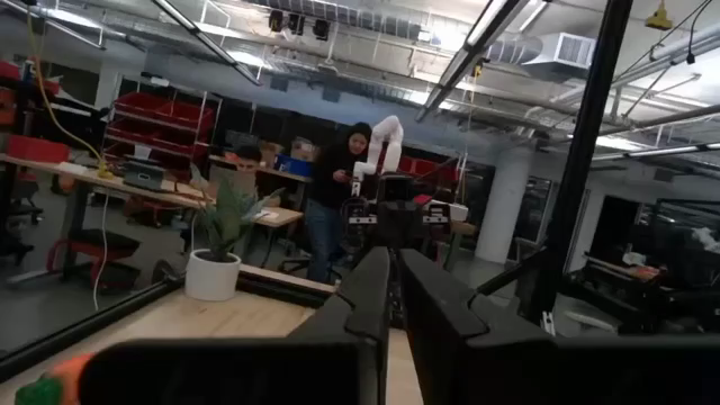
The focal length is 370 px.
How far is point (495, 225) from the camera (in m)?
4.789
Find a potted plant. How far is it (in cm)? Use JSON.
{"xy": [228, 215], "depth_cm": 68.5}
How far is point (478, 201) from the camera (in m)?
4.830
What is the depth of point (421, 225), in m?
0.578
